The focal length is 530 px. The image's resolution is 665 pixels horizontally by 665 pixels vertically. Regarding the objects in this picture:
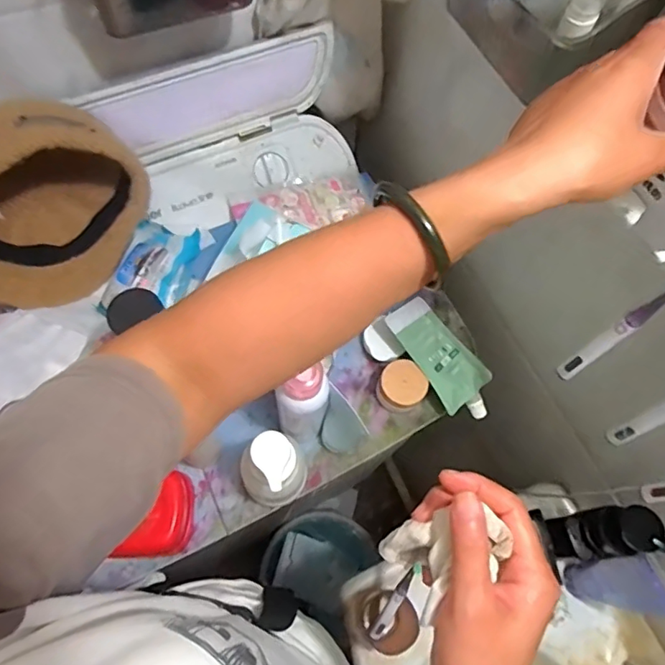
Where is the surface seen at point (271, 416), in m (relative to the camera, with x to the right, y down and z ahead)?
(-0.074, 0.100, 0.630)

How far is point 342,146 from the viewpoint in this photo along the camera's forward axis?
31.97 inches

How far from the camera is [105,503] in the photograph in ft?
0.84

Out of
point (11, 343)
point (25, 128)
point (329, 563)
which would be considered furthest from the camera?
point (329, 563)

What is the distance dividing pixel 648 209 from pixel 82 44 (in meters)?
0.59

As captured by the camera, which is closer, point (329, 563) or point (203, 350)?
point (203, 350)

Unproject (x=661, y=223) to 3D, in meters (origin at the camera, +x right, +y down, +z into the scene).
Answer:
(0.228, -0.076, 0.374)

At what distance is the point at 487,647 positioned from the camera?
0.29 metres

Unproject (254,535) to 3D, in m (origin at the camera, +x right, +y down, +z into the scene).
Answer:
(-0.174, 0.446, 1.175)

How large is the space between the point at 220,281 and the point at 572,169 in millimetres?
198

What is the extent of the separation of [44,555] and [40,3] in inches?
21.56

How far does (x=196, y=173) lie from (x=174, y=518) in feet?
1.49

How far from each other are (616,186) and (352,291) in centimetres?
14.6

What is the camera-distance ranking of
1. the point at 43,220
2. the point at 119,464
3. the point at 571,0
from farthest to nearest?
the point at 43,220 → the point at 571,0 → the point at 119,464

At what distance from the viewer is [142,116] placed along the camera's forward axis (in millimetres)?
664

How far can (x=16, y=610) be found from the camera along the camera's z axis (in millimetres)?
215

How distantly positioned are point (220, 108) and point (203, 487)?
1.641 ft

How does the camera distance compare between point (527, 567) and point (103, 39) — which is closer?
point (527, 567)

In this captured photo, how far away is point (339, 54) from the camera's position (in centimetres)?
69.9

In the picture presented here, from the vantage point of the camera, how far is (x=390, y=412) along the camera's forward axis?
652 mm

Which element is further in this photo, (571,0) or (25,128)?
(25,128)

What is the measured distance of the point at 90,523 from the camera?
25.2 cm

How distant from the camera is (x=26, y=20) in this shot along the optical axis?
1.711ft
